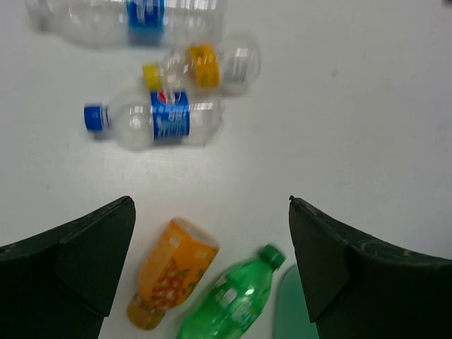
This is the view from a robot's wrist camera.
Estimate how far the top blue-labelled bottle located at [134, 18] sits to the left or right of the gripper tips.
9.6 cm to the left

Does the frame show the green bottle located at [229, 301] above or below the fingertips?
below

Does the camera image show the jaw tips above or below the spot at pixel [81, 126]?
below

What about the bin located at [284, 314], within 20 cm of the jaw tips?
nope

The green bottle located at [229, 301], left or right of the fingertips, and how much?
1.6 cm to the right

